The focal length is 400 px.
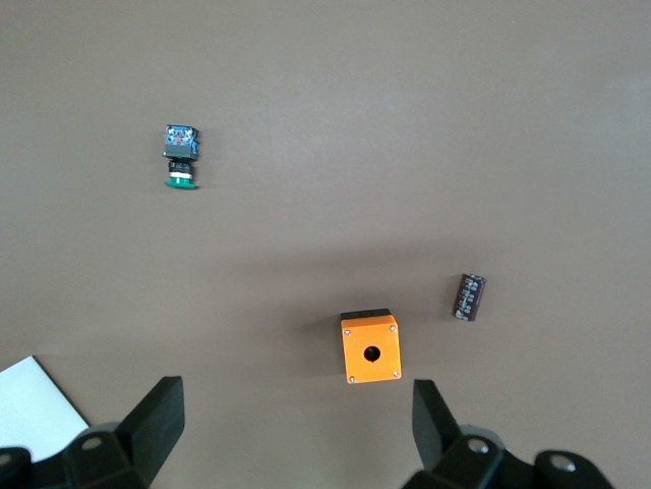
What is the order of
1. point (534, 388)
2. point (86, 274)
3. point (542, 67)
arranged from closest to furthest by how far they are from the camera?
1. point (542, 67)
2. point (86, 274)
3. point (534, 388)

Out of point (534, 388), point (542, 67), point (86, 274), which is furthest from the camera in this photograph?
point (534, 388)

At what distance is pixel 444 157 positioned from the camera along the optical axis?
535 millimetres

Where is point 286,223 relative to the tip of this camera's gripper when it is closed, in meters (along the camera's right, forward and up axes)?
(-0.047, 0.383, 0.091)

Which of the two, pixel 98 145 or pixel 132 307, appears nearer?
pixel 98 145

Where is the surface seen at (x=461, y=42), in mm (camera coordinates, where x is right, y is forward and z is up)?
(175, 512, 267)

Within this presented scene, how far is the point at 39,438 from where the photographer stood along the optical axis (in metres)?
0.512

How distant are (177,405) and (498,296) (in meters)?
0.519

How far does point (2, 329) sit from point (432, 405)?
674 mm

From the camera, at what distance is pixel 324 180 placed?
538 mm

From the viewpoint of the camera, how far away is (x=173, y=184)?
50.8 centimetres

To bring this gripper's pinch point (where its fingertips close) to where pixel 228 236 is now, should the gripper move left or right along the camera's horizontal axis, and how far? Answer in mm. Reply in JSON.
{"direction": "left", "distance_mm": 128}

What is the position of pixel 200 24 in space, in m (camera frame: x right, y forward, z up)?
(-0.164, 0.504, 0.285)

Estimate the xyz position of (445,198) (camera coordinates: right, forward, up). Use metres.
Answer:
(0.162, 0.544, 0.066)

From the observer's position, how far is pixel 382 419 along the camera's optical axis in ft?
1.958

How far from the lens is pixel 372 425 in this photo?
59.8 cm

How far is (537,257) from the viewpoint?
1.836 ft

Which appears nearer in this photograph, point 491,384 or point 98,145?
point 98,145

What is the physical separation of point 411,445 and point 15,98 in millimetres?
744

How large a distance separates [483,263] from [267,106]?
370 mm

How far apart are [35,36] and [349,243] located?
49.0cm

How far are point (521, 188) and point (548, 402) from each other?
1.083 ft

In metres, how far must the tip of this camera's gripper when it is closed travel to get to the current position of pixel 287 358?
0.431

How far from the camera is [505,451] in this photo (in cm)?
10.6

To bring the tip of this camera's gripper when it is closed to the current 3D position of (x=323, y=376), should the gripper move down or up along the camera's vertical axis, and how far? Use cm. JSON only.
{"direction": "down", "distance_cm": 13.4}

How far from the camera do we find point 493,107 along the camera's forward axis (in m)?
0.526

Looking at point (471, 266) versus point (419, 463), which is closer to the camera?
point (471, 266)
